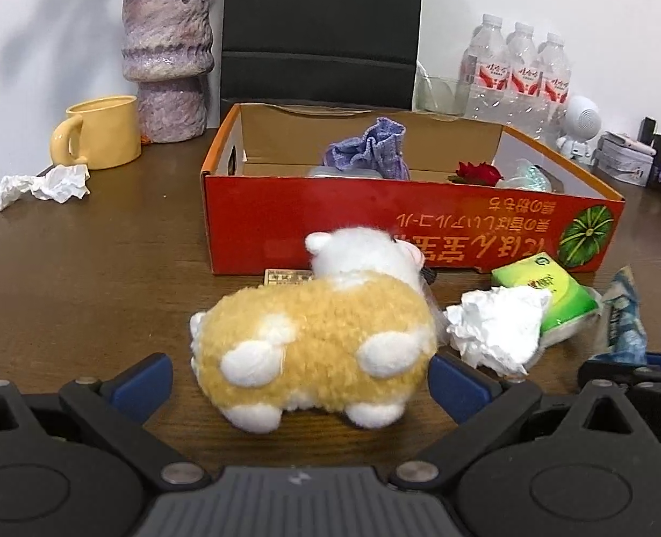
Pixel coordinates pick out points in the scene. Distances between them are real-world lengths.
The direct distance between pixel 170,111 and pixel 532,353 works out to 51.6cm.
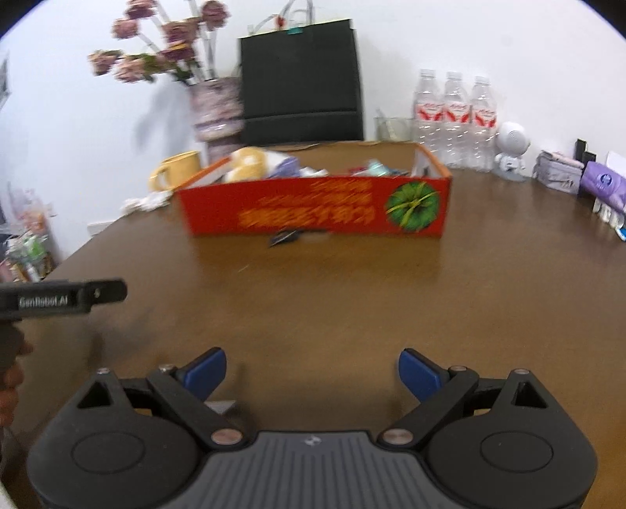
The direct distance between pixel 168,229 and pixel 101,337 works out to 23.3cm.
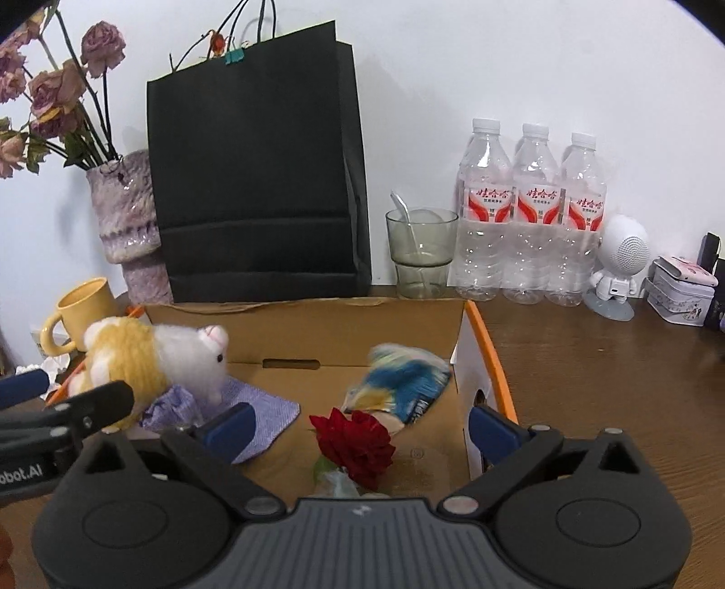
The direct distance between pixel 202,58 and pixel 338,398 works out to 47.5cm.
